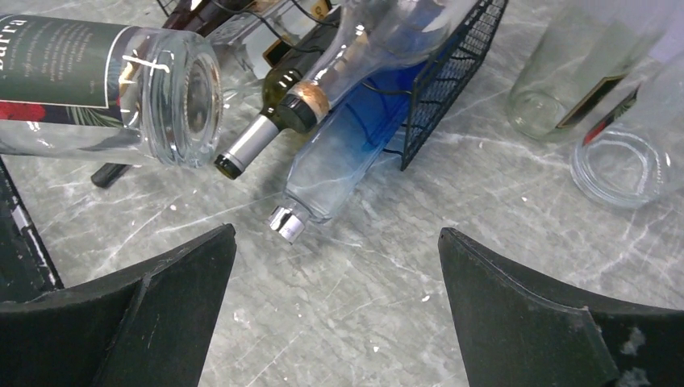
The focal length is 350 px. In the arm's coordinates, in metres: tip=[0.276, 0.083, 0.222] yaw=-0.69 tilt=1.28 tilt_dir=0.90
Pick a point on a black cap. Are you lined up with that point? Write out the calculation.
Black cap: at (293, 109)
Spot straight below the gripper: (353, 296)
Error right in the image ≈ -0.033 m
Error up in the image ≈ 0.098 m
Image right, in the arm's axes = (cos(yaw), sin(yaw)) = (cos(-0.69), sin(-0.69)) = (0.771, -0.637)
Image up, in the arm's axes = (-sin(yaw), cos(yaw)) = (0.637, 0.771)
Move = error right × image right + error up × image up = -0.033 × (0.771, -0.637) + 0.098 × (0.637, 0.771) = (0.037, 0.097) m
New position = tip + move = (0.276, 0.083) + (0.037, 0.097) = (0.313, 0.180) m
Length of the move = √(0.037² + 0.097²) = 0.104 m
Lined up (within 0.02 m)? 0.104 ≥ 0.02, so no
